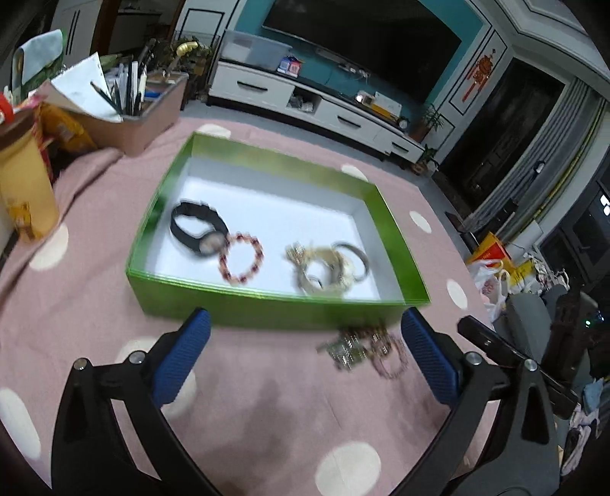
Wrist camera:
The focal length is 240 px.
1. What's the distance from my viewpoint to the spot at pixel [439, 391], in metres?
Maybe 0.064 m.
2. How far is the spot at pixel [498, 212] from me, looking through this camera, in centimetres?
Its depth is about 158.7 cm.
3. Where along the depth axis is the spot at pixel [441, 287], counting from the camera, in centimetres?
Roughly 38.0 cm from the viewpoint.
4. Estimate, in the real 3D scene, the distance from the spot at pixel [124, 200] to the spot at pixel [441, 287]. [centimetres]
Estimated: 51.9 cm.
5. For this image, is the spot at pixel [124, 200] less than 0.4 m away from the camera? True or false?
true
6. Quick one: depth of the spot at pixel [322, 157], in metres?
Somewhere near 0.501 m.
